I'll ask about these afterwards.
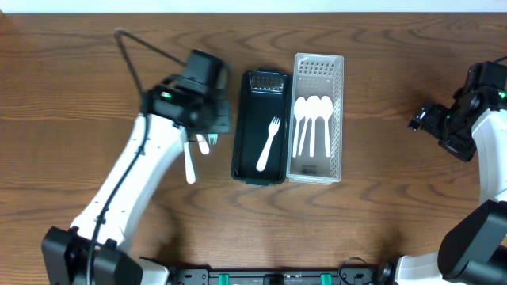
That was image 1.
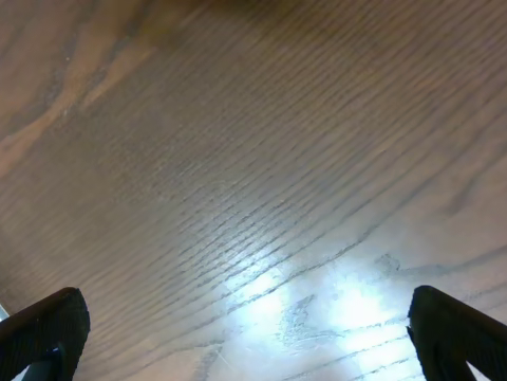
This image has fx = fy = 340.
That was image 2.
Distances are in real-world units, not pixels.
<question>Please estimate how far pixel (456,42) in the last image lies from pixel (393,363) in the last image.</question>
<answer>20.6 centimetres</answer>
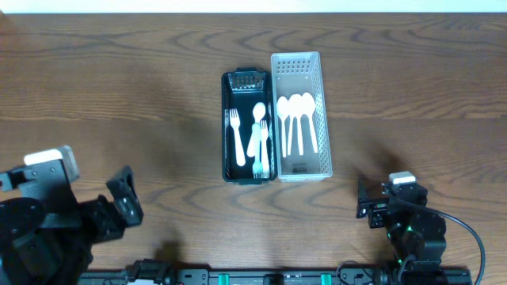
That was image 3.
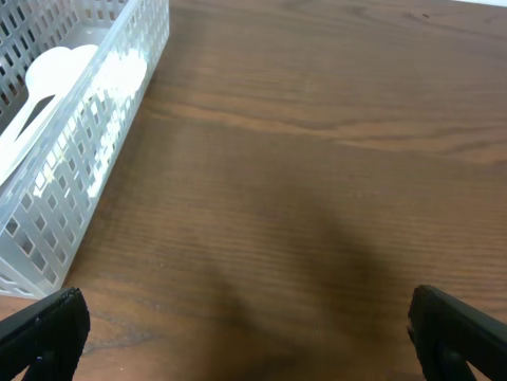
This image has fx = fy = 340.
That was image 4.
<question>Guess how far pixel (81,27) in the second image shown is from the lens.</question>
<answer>18.9 centimetres</answer>
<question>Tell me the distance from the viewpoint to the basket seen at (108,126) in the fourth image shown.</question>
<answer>23.1 centimetres</answer>
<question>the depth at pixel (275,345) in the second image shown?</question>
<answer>24.1 centimetres</answer>
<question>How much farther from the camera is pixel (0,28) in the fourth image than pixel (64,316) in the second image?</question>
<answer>19.0 centimetres</answer>
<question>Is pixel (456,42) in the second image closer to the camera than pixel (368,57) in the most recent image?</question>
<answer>yes</answer>
